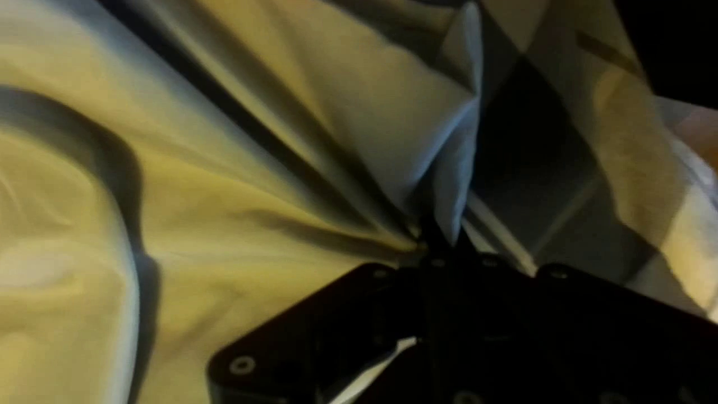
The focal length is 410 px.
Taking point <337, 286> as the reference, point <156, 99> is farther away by 3 centimeters.
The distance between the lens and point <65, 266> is 17 centimeters.
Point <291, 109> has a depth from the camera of 16 centimeters.
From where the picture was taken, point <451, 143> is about 15 centimeters away.
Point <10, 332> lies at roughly 18 centimeters from the camera.
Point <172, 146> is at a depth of 16 centimeters.
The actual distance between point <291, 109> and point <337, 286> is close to 8 centimeters.
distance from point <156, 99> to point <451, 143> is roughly 11 centimeters
